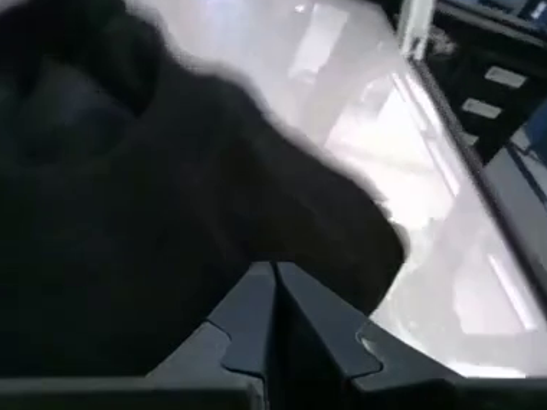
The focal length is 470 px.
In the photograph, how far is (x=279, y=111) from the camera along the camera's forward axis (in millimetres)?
282

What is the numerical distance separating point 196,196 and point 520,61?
1.576ft

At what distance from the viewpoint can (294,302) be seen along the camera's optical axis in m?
0.085

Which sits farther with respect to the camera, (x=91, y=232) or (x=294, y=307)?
(x=91, y=232)

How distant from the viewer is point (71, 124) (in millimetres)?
200

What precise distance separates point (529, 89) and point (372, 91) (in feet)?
1.019

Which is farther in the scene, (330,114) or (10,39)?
(330,114)

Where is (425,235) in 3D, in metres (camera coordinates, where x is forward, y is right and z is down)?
(0.242, 0.076, 0.015)

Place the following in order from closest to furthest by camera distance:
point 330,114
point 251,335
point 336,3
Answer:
1. point 251,335
2. point 330,114
3. point 336,3

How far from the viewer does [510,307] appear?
223mm

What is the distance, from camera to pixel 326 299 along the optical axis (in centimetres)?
8.5

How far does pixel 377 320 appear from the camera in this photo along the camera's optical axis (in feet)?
0.623

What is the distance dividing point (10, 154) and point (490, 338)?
0.698ft

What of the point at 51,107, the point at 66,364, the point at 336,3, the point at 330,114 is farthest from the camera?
the point at 336,3

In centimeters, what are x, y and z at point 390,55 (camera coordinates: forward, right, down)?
(40.8, 9.9, -12.8)

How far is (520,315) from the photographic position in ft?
0.722

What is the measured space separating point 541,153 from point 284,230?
275.9 centimetres

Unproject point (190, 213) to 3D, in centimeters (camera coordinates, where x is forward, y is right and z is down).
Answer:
(19.2, -3.5, 0.4)

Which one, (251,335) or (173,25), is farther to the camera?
(173,25)

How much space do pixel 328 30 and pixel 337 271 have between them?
270 millimetres

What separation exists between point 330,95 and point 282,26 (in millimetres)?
93

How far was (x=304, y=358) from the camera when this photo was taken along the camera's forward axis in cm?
7.9

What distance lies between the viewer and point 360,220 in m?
0.228
